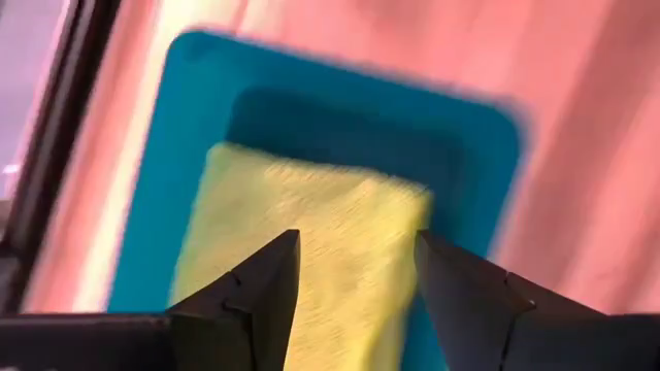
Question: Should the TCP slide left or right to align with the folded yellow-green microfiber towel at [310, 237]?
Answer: Left

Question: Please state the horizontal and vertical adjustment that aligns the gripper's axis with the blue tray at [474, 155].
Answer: 8.0 centimeters right, 0.3 centimeters up

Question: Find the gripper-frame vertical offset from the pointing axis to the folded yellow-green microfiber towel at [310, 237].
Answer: 4.9 centimeters down

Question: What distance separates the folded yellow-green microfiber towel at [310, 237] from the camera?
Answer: About 21.8 centimeters

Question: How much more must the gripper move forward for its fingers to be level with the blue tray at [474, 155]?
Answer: About 10.9 centimeters

